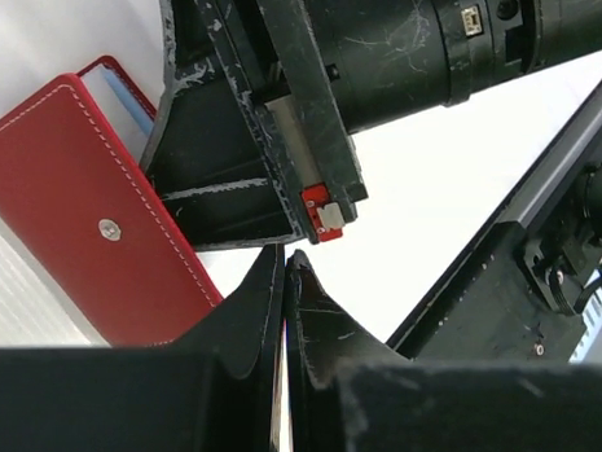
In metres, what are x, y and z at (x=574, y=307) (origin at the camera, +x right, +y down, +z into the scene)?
(0.207, 0.061, 0.394)

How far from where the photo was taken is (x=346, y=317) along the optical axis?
9.5cm

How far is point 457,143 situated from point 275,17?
250 millimetres

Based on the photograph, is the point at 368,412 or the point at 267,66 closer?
the point at 368,412

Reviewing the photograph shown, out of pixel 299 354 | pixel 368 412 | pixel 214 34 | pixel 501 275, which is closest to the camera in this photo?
pixel 368 412

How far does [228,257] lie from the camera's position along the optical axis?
257mm

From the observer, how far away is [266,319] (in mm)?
93

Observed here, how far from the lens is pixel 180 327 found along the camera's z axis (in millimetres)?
198

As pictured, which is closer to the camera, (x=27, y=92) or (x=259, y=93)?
(x=259, y=93)

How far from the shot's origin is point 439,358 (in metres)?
0.33

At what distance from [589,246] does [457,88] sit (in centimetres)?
31.7

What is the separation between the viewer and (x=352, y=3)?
0.14m

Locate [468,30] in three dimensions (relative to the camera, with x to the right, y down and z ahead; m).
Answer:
(0.046, -0.054, 0.137)

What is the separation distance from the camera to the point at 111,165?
164 millimetres

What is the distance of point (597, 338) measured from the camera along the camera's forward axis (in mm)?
425

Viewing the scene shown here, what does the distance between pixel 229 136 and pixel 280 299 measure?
0.264 feet

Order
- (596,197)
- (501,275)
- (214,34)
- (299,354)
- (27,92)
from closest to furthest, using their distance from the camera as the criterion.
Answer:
(299,354), (214,34), (27,92), (501,275), (596,197)

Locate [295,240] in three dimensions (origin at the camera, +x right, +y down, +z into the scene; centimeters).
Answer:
(-0.2, 0.5, 17.0)

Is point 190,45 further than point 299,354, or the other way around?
point 190,45

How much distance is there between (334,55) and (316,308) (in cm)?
7.7

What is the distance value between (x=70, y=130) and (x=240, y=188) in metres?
0.06

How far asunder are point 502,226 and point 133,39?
0.28 meters

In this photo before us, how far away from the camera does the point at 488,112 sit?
365 millimetres
